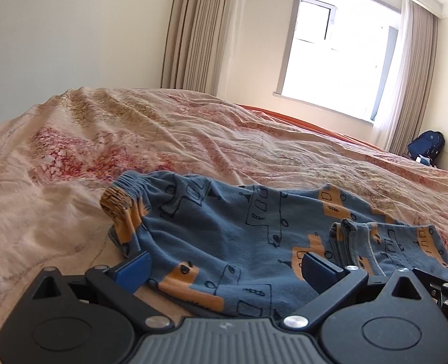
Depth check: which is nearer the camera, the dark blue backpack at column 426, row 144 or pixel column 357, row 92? the dark blue backpack at column 426, row 144
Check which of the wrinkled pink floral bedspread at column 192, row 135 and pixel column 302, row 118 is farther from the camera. pixel column 302, row 118
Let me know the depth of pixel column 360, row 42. approx. 2.524 m
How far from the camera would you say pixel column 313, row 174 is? approx. 0.352 m
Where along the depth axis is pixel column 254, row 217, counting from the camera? approx. 0.231 m
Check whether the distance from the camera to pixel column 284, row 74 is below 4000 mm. yes
